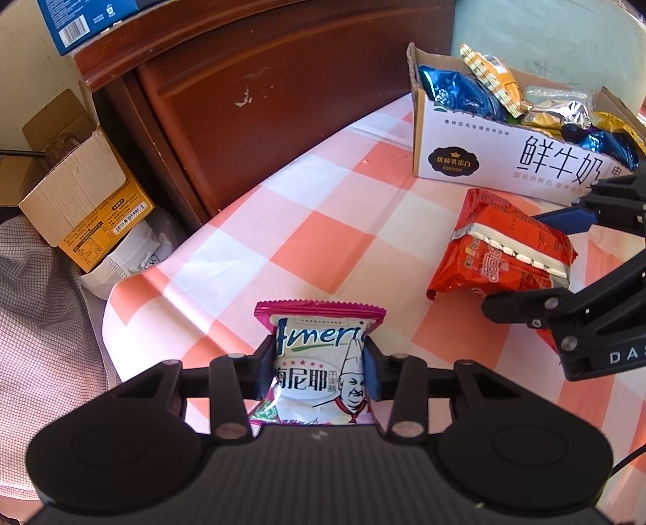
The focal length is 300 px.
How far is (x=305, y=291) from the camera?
19.3cm

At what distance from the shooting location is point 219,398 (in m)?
0.07

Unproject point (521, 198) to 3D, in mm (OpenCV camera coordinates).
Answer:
(176, -63, 213)

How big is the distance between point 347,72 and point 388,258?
188mm

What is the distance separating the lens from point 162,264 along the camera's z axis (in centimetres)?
21.9

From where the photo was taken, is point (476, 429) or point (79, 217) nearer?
point (476, 429)

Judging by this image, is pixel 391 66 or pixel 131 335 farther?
pixel 391 66

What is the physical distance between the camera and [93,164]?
22.3 centimetres

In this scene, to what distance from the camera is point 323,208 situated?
230 mm

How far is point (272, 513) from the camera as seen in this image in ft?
0.12

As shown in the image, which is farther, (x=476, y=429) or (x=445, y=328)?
(x=445, y=328)

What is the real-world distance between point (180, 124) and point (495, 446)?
0.743 ft

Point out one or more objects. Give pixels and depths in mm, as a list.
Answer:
- white carton [513,161]: 189 mm

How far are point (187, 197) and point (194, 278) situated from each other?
69 mm

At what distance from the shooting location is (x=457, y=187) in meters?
0.23

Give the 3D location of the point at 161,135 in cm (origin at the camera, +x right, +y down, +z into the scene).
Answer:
(-10.9, -9.3, 17.1)

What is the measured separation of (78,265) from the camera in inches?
11.63

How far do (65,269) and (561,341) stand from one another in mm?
466
